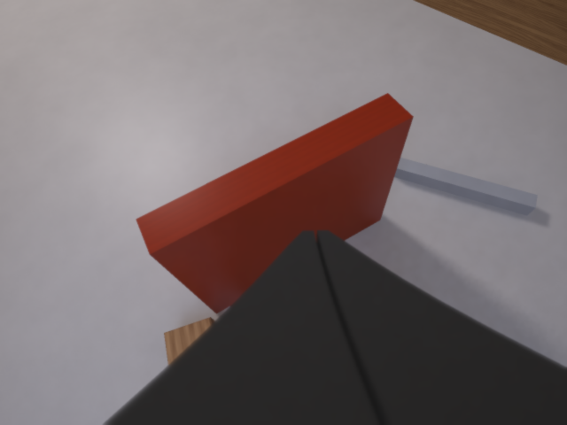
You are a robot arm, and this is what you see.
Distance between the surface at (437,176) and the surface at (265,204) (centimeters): 18.7
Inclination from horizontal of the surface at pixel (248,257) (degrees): 90
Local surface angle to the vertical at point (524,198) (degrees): 90
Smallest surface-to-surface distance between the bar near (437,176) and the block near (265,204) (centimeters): 3.8
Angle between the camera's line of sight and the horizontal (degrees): 60
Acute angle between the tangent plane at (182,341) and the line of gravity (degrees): 90
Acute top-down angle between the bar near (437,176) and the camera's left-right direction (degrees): 24
